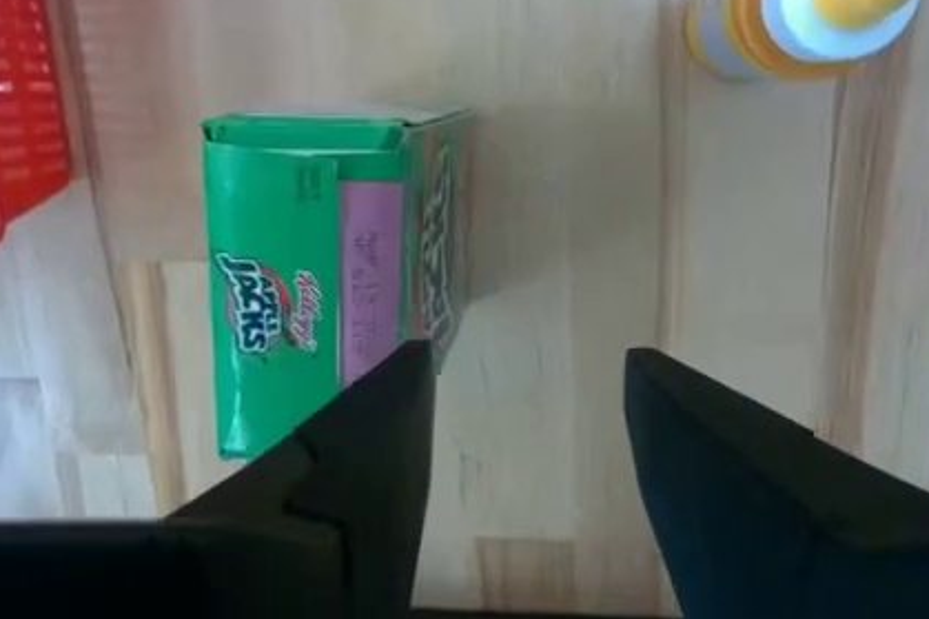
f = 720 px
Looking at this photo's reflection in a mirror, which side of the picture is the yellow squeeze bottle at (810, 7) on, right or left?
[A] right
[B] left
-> B
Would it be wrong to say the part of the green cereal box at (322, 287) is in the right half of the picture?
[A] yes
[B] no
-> A
